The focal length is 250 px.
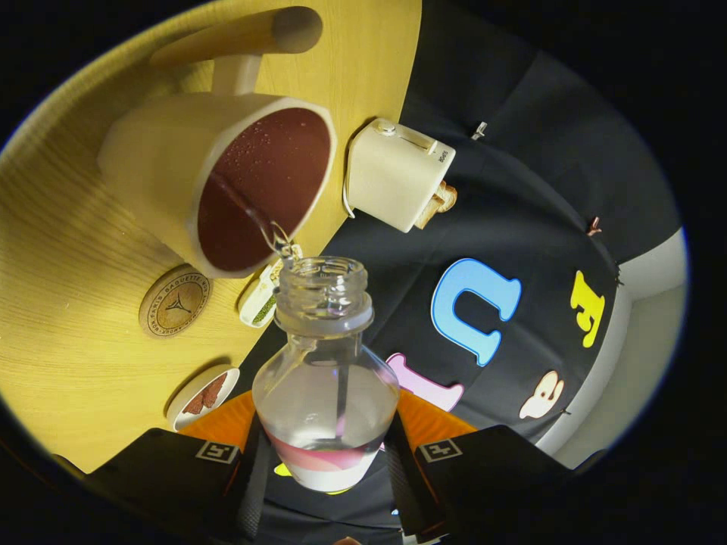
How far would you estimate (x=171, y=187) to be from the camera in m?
0.047

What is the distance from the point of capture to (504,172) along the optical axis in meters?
0.845

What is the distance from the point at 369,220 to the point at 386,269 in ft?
0.576

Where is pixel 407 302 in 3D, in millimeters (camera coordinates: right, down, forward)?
(126, 95, 685)

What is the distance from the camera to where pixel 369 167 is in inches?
14.33

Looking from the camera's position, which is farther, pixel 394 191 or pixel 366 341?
pixel 366 341

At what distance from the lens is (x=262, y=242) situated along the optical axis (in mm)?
105

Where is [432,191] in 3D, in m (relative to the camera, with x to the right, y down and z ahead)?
(0.111, -0.144, 0.361)

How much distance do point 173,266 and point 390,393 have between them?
0.193 m

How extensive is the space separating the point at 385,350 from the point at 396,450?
23.44 inches

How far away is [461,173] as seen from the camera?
819mm

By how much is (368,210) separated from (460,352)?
537mm

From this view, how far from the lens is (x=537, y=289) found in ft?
2.513

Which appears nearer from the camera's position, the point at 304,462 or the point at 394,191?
the point at 304,462

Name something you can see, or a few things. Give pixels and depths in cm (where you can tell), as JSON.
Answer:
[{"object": "wooden handle", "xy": [241, 34]}, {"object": "yellow wooden table", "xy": [59, 303]}, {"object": "small dish", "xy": [204, 395]}, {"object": "round wooden coaster", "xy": [175, 301], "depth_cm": 17.7}, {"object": "thin clear stream", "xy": [252, 216]}, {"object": "clear glass bottle", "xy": [324, 393]}]

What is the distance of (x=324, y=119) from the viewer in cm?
7.8

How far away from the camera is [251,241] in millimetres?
102

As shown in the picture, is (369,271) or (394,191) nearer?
(394,191)
